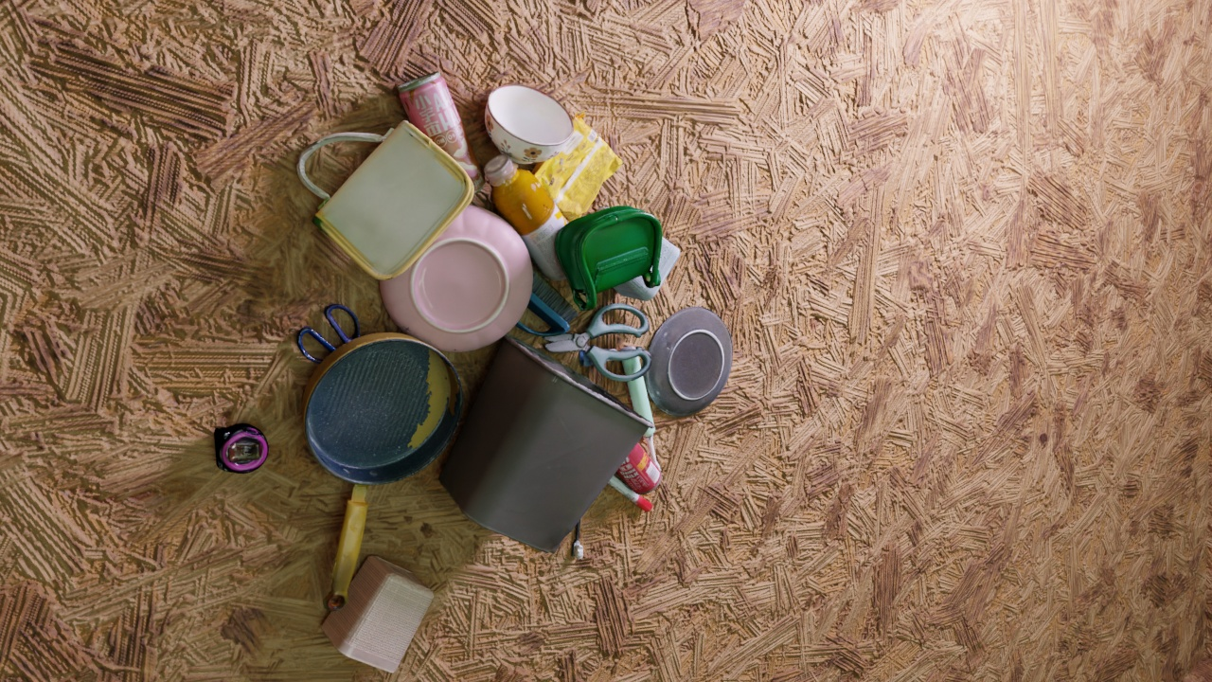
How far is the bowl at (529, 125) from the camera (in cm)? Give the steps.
Endpoints: (484, 124), (573, 124)
Physical size ≈ 11.2 cm
Apparent size = 573 − 484 = 89 px
Focal length ≈ 870 px
Distance from the camera = focal length × physical size ÷ apparent size = 870 × 11.2 ÷ 89 = 109.5 cm
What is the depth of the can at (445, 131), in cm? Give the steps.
Endpoints: (428, 74), (476, 191)
Physical size ≈ 15.4 cm
Apparent size = √((476 − 428)² + (191 − 74)²) = 126 px
Distance from the camera = focal length × physical size ÷ apparent size = 870 × 15.4 ÷ 126 = 106.3 cm
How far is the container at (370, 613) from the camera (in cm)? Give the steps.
Endpoints: (400, 567), (353, 659)
Physical size ≈ 13.4 cm
Apparent size = √((400 − 353)² + (659 − 567)²) = 103 px
Distance from the camera = focal length × physical size ÷ apparent size = 870 × 13.4 ÷ 103 = 113.2 cm
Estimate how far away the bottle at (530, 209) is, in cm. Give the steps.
Endpoints: (485, 166), (565, 276)
Physical size ≈ 17.7 cm
Apparent size = √((565 − 485)² + (276 − 166)²) = 136 px
Distance from the camera = focal length × physical size ÷ apparent size = 870 × 17.7 ÷ 136 = 113.2 cm
